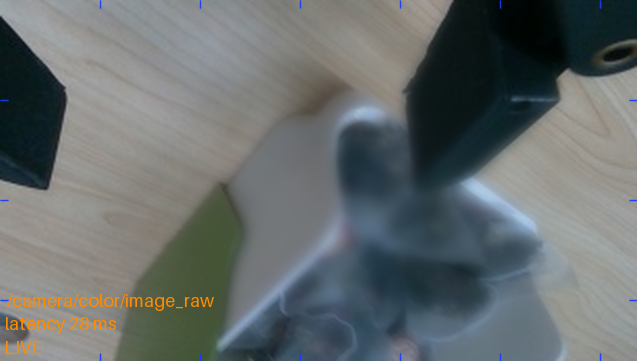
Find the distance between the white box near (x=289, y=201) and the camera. roughly 17.9 cm
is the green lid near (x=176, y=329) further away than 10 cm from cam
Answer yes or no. yes
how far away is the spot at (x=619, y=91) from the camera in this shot roughly 25.3 cm
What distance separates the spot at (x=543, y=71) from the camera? roughly 6.6 cm
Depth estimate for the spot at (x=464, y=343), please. roughly 23.8 cm
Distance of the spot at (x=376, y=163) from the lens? roughly 17.9 cm
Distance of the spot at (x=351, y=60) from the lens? roughly 22.6 cm
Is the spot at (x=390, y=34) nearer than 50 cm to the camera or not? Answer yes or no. yes
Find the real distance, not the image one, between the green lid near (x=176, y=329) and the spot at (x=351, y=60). roughly 15.5 cm
